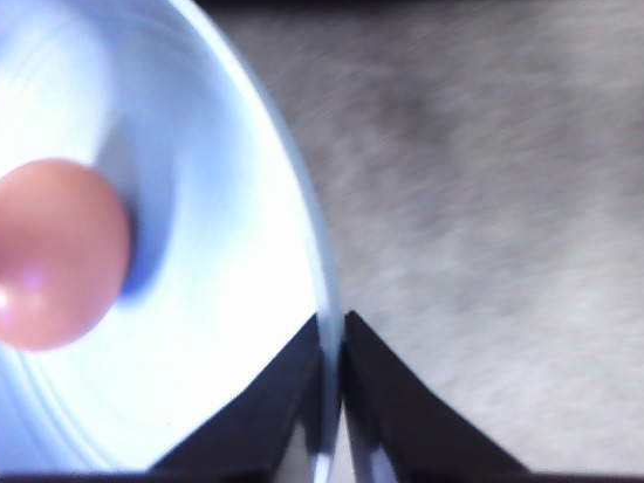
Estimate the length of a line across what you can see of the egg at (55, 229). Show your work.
Actual size ≈ 5.5 cm
Edge pixels: (9, 344), (81, 165)
Apparent size = √((81 − 9)² + (344 − 165)²) = 193 px
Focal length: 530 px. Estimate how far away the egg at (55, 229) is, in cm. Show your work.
Distance from the camera = focal length × actual size ÷ apparent size = 530 × 5.5 ÷ 193 = 15.1 cm
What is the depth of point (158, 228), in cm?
16.2
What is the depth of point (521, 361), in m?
0.173
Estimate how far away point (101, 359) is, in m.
0.183
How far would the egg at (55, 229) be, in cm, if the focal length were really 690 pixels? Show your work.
Distance from the camera = focal length × actual size ÷ apparent size = 690 × 5.5 ÷ 193 = 19.7 cm
